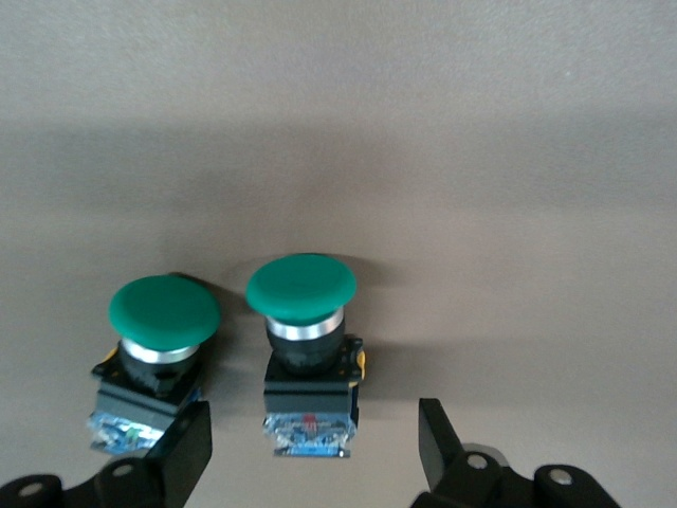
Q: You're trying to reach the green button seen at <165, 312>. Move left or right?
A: left
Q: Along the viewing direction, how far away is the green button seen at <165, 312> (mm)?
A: 149
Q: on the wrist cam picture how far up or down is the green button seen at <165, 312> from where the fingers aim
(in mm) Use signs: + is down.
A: -44
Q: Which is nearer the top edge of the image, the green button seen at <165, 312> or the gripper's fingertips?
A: the green button seen at <165, 312>
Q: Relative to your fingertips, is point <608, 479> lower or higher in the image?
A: lower
